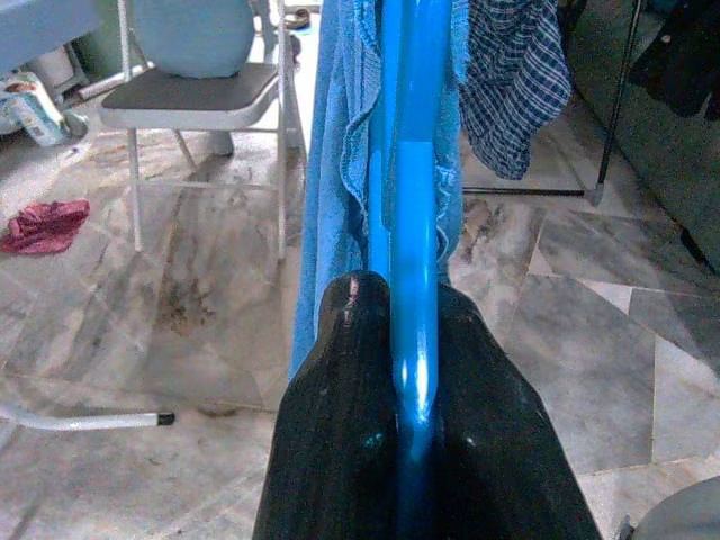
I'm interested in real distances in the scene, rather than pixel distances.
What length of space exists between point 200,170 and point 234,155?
4.90 inches

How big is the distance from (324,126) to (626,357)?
40.94 inches

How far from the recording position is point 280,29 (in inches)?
42.00

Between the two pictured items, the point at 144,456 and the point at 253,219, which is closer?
the point at 144,456

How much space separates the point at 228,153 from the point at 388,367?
1.529 m

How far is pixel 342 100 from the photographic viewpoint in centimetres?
13.8

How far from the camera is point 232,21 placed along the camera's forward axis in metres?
1.010

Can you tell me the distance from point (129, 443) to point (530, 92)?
913 millimetres

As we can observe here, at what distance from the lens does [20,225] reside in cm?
116.3

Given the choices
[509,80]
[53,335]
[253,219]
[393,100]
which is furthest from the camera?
[253,219]

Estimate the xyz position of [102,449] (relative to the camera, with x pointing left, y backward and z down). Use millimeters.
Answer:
(466, -802, 319)

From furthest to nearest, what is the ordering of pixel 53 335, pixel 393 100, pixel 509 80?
pixel 53 335 > pixel 509 80 > pixel 393 100

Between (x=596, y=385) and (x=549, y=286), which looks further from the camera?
(x=549, y=286)

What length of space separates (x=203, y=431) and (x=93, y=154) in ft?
3.524

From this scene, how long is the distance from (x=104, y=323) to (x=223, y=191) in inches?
19.99

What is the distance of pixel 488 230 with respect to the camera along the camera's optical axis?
1.283 meters

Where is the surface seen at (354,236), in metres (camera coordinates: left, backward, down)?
(0.003, -0.132, -0.010)

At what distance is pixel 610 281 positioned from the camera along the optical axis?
113.9cm

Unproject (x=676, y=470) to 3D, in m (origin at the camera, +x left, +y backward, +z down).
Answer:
(-0.561, -0.806, 0.359)

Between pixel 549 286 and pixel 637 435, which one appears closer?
pixel 637 435

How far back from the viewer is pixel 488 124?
84.6 cm

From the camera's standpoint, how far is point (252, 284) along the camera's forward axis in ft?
3.523

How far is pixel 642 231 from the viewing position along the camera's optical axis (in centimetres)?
126.9
